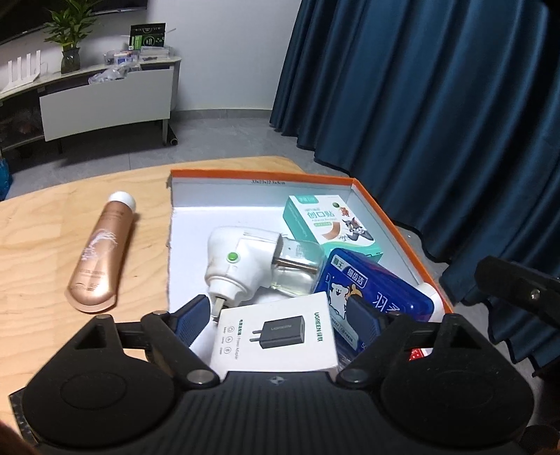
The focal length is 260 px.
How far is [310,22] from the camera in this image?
42.82 inches

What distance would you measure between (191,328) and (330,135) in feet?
4.25

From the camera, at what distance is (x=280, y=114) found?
149.7 centimetres

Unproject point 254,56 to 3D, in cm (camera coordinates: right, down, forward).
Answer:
(-14.7, -113.4, 131.7)

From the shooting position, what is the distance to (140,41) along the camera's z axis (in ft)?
2.94

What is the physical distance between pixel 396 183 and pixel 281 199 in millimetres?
841

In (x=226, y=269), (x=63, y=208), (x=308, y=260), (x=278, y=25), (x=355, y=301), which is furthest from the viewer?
(x=278, y=25)

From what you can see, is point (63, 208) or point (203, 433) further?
point (63, 208)

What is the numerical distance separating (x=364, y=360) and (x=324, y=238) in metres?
0.18

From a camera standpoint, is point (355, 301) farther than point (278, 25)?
No

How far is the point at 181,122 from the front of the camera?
1.42m

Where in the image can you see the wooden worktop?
(41, 245)

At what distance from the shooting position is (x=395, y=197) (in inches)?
39.18

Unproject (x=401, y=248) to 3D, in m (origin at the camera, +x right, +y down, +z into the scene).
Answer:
(0.126, 0.009, 0.247)

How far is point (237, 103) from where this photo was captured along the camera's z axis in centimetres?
153.6

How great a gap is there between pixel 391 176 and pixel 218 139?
91.5 centimetres

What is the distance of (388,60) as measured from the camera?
868 mm

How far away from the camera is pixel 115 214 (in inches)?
8.55

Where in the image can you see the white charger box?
(277, 338)
